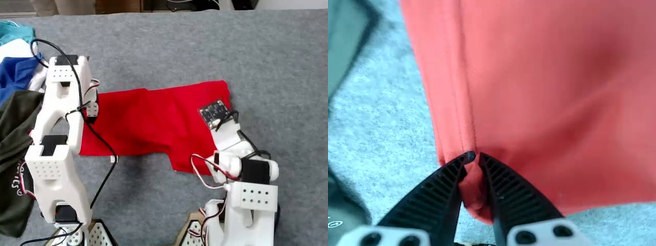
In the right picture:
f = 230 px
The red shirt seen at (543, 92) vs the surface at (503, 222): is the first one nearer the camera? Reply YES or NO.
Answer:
NO
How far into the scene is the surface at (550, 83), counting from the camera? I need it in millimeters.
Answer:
Roughly 127 millimeters from the viewpoint.
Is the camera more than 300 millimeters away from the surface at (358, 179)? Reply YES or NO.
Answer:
NO
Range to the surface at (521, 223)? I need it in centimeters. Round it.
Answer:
The surface at (521, 223) sits about 8 centimeters away.
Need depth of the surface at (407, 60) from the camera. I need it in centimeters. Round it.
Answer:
It's about 13 centimeters away.
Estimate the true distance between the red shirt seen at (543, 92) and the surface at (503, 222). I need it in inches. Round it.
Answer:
Estimated: 3 inches.
